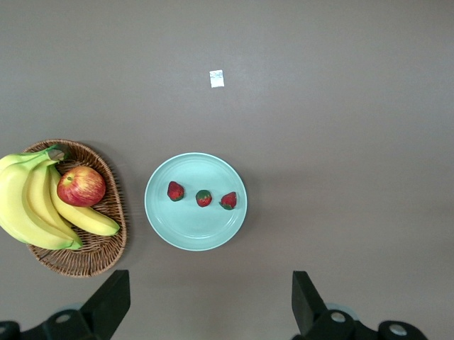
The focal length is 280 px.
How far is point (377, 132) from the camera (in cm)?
53.0
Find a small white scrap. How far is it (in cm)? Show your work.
Location: (217, 78)
Opposite edges: (216, 70), (217, 87)
Size in the image = sqrt((217 - 216)^2 + (87 - 70)^2) = 17 px
Real size: about 3.1 cm
Depth = focal length * real size / size in the image = 280 * 3.1 / 17 = 51.1 cm
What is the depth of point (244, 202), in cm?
53.5
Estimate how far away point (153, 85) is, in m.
0.518
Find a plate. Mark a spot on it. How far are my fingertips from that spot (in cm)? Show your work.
Where the fingertips would meet: at (211, 276), depth: about 16.4 cm
Plate: at (191, 228), depth: about 56.3 cm
Forward = object depth - fingertip depth = 56.3 - 16.4 = 39.9 cm
Right of the fingertips: about -6.6 cm
Down from the fingertips: about 5.1 cm
Total distance = sqrt(forward^2 + right^2 + down^2) = sqrt(39.9^2 + (-6.6)^2 + 5.1^2) = 40.8 cm
